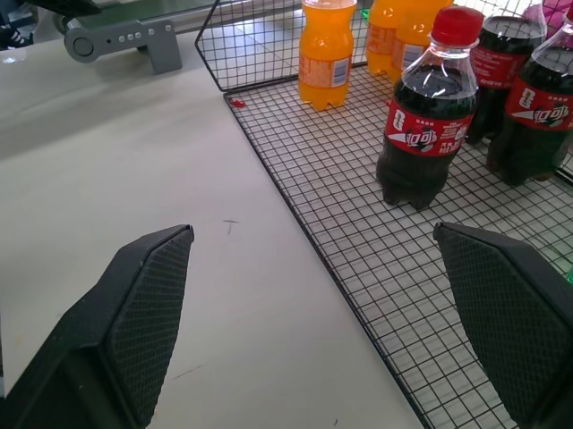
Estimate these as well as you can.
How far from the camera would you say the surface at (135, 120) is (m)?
0.432 metres
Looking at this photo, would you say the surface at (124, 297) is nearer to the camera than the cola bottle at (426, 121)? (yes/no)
yes
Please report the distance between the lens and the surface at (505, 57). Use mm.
308 millimetres
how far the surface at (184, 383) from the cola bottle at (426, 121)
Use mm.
244 millimetres
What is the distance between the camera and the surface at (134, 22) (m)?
0.458 metres
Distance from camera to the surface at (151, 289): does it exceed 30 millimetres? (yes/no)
yes
